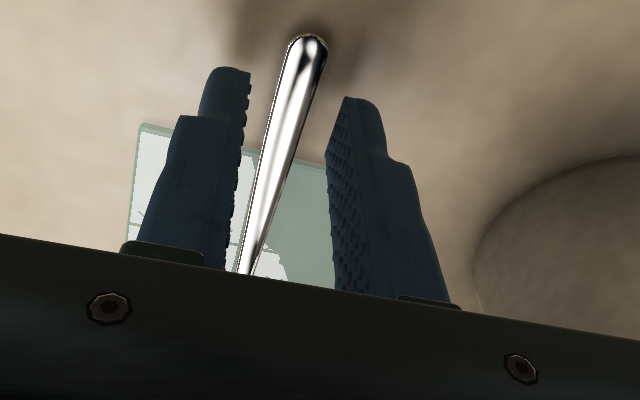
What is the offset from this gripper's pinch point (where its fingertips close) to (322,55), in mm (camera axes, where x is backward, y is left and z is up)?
(-6, -9, 18)

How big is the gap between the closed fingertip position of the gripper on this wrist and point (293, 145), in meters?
0.025

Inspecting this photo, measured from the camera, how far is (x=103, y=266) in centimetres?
6.2

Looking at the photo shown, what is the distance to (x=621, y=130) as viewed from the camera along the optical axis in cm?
18.2

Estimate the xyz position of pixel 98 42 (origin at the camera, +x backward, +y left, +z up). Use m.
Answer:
(-0.158, 0.066, 0.047)

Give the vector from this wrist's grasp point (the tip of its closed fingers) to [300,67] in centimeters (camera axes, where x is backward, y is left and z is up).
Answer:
(-0.9, -0.3, 1.5)

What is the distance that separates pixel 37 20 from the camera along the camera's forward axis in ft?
0.502

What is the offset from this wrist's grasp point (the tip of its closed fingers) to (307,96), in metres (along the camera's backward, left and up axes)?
(-0.015, -0.005, 0.008)

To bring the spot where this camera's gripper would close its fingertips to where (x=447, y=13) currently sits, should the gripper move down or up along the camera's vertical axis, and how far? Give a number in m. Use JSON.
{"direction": "up", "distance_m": 0.030}

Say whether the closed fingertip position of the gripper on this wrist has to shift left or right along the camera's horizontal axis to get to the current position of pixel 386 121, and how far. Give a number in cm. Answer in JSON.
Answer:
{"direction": "right", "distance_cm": 3.1}

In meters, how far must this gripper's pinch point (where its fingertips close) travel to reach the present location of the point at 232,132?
0.037

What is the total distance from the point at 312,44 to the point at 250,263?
0.084m

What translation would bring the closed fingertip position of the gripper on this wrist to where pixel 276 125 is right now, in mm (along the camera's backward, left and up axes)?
(-20, 5, 0)

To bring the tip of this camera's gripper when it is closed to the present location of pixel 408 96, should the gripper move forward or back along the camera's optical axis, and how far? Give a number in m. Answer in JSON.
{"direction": "forward", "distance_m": 0.021}

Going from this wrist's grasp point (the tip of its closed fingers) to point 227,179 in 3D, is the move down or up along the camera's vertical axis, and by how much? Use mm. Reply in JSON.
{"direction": "down", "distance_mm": 20}

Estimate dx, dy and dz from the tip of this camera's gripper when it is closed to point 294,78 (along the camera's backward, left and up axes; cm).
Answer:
(-1.1, -0.1, 1.3)

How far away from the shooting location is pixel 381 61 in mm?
164

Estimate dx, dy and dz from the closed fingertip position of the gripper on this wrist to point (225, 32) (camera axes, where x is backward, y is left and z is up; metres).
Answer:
(-0.006, 0.019, 0.025)
